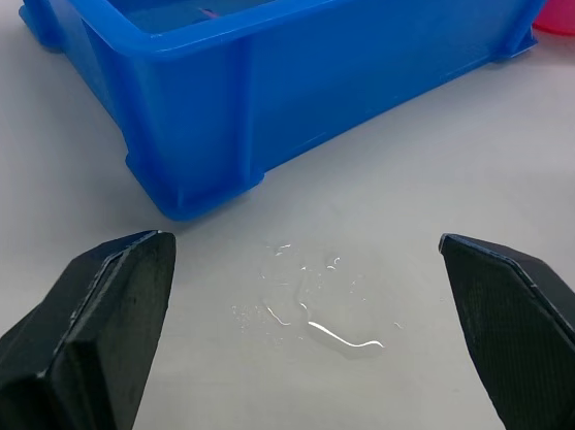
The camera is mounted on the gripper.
closest between the small puddle located at column 315, row 321 and the spot at pixel column 478, row 359 = The spot at pixel column 478, row 359
far object the spot at pixel column 477, row 289 vs the spot at pixel column 286, row 268 = The spot at pixel column 286, row 268
the spot at pixel column 82, row 89 depth estimate = 0.235 meters
depth at the spot at pixel column 456, row 264 = 0.093 meters
the spot at pixel column 16, row 37 distance to camera = 0.262 meters
depth reading for the spot at pixel column 162, row 260 = 0.091 meters
